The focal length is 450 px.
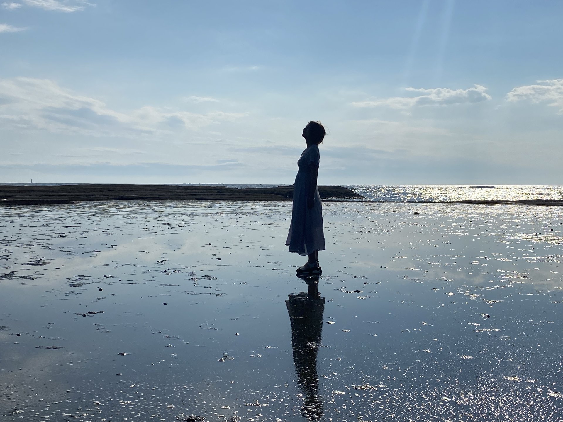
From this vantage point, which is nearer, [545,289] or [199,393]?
[199,393]

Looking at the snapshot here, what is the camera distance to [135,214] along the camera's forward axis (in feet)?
78.4

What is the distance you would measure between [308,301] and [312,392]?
119 inches

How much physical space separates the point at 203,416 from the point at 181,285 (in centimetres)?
441

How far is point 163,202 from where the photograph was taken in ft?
130

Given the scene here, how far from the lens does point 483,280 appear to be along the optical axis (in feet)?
26.3

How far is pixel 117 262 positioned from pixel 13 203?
90.4 feet

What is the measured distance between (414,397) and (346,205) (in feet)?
117

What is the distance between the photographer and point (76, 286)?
7.12 m

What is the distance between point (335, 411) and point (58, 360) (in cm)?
254

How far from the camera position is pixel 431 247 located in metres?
12.5

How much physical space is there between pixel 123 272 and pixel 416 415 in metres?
6.50

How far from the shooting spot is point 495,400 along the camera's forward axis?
3.33 meters

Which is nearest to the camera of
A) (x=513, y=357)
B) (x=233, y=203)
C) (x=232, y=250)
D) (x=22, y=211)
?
(x=513, y=357)

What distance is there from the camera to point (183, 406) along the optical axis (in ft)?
10.5

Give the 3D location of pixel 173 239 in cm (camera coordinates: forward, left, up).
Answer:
(1334, 319, -85)

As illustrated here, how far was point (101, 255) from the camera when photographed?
1020 cm

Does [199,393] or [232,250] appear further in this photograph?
[232,250]

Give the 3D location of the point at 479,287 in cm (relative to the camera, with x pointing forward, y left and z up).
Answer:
(743, -326, -126)

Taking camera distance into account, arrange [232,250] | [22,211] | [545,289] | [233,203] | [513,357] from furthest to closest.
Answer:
[233,203]
[22,211]
[232,250]
[545,289]
[513,357]

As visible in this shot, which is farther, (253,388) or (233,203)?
(233,203)

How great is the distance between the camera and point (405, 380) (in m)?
3.68

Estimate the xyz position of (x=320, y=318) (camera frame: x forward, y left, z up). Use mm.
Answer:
(5625, -480, -1335)
